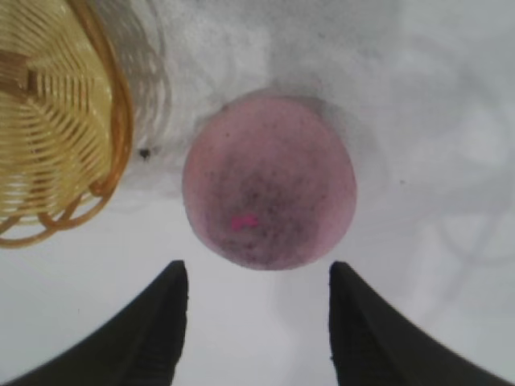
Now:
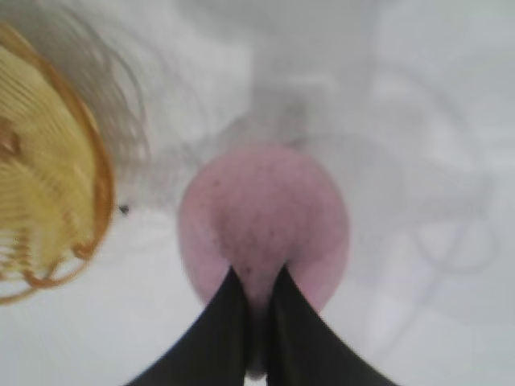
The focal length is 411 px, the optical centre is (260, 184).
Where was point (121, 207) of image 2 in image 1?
[141, 152]
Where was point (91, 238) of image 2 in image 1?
[109, 178]
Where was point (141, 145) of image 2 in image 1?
[161, 85]
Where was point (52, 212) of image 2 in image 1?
[69, 155]
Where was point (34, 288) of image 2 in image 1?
[49, 230]
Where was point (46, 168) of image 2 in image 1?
[62, 107]
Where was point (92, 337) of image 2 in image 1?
[110, 291]
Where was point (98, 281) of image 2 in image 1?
[117, 232]
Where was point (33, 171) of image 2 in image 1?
[49, 111]
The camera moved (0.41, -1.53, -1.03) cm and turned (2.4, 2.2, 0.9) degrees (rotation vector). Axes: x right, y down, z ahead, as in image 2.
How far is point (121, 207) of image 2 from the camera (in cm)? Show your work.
Same point in image 1: (141, 152)
Lens distortion: small
With the camera's turn undone = (141, 152) rotated by (-2.4, -2.2, -0.9) degrees = (124, 171)
Shift in y = 171 − 207 = -36 px
Pixels from centre = 171 − 184 = -13 px
Depth = (focal length × move down − pixels from centre × move ahead) ÷ shift = (411 × (-1.53) − (-13) × (-1.03)) ÷ (-36) = (-628.83 − 13.39) ÷ (-36) = -642.22 ÷ (-36) = 17.8 cm
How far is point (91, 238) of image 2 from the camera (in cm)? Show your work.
Same point in image 1: (109, 178)
Lens distortion: small
With the camera's turn undone = (109, 178) rotated by (-2.4, -2.2, -0.9) degrees = (91, 198)
Shift in y = 198 − 238 = -40 px
Pixels from centre = 198 − 184 = 14 px
Depth = (focal length × move down − pixels from centre × move ahead) ÷ shift = (411 × (-1.53) − 14 × (-1.03)) ÷ (-40) = (-628.83 − (-14.42)) ÷ (-40) = -614.41 ÷ (-40) = 15.4 cm
